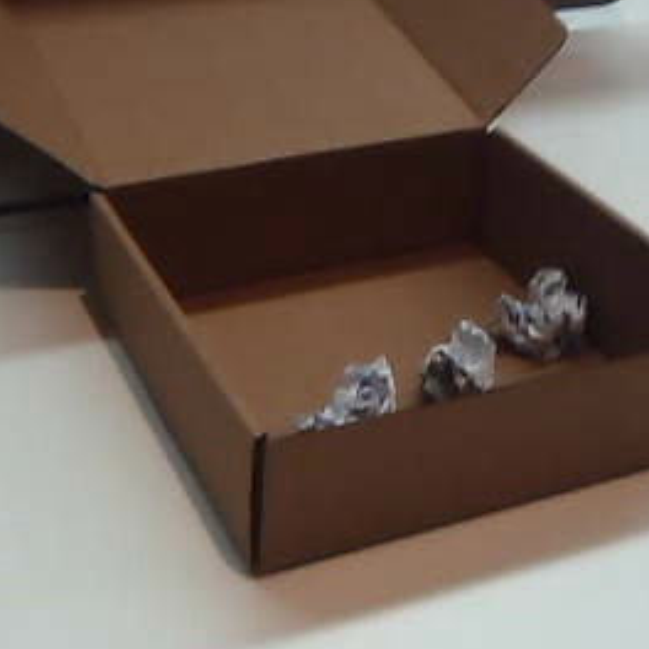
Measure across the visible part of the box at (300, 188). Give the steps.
True span ≈ 25.5 cm
Opposite edges: (102, 302), (562, 38)
Span in pixels = √((562 − 102)² + (302 − 38)²) = 530 px
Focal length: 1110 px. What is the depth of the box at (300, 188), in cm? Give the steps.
Distance from the camera = focal length × true span ÷ span in pixels = 1110 × 25.5 ÷ 530 = 53.4 cm
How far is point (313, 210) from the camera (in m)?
0.531
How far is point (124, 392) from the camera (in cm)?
47.8
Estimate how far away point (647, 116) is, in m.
0.702
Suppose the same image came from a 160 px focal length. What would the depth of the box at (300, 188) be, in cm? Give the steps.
Distance from the camera = focal length × true span ÷ span in pixels = 160 × 25.5 ÷ 530 = 7.7 cm
